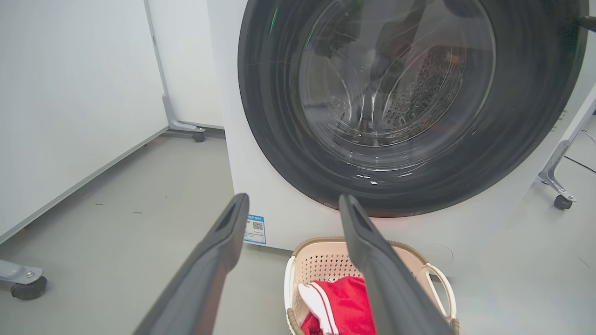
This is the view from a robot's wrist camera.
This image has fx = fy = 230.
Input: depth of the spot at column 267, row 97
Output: It's roughly 0.377 meters from the lens.
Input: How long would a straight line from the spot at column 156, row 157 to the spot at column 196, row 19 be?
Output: Straight line: 0.600 meters.
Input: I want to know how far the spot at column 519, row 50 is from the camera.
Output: It's about 0.280 meters away.
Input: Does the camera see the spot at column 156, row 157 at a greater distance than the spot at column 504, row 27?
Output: Yep
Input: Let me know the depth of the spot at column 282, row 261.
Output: Approximately 0.605 meters.
